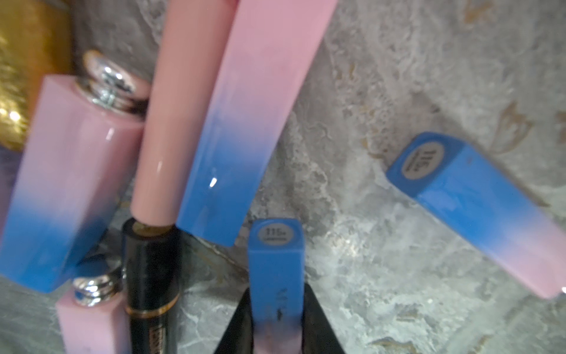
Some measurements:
### Range to the spot at pixel (325,336)?
6.3 centimetres

### Range to the spot at pixel (110,232)?
8.2 centimetres

### Range to the spot at pixel (321,328)?
6.7 centimetres

### Range to the spot at pixel (339,300)?
9.5 centimetres

### Range to the spot at pixel (407,179)?
6.3 centimetres

### Range to the spot at pixel (93,325)?
7.4 centimetres

### distance camera the spot at pixel (263,40)
4.4 centimetres

### Any idea how far the spot at pixel (263,40) is from the spot at pixel (110,232)?
9.1 centimetres

